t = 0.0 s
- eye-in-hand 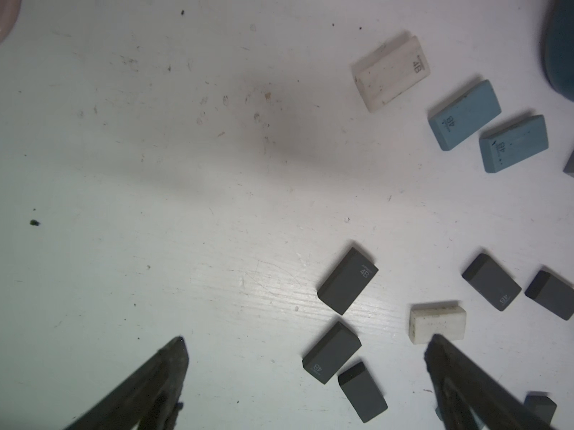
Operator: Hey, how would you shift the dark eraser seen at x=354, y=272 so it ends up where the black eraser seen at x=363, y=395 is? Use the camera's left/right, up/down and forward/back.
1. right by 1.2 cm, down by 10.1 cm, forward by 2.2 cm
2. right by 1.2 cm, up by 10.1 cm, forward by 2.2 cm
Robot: 1.
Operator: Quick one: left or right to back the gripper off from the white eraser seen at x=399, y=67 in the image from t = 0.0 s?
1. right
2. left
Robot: 2.
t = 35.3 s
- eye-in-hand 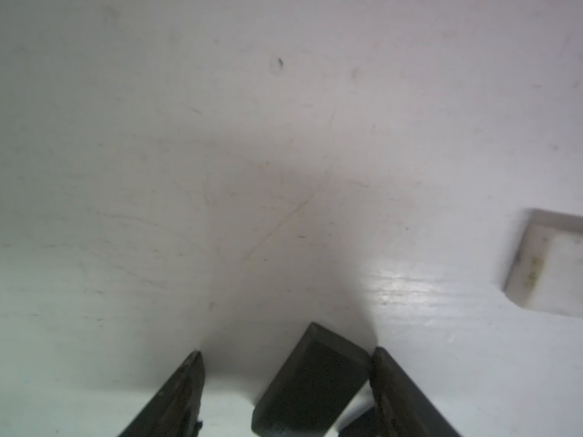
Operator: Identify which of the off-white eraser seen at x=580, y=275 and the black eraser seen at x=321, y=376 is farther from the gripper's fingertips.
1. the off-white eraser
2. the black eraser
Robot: 1.
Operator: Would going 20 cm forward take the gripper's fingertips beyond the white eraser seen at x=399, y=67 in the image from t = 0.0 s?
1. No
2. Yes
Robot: 2.
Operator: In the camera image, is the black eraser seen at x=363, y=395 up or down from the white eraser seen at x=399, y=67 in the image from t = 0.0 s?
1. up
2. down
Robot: 2.
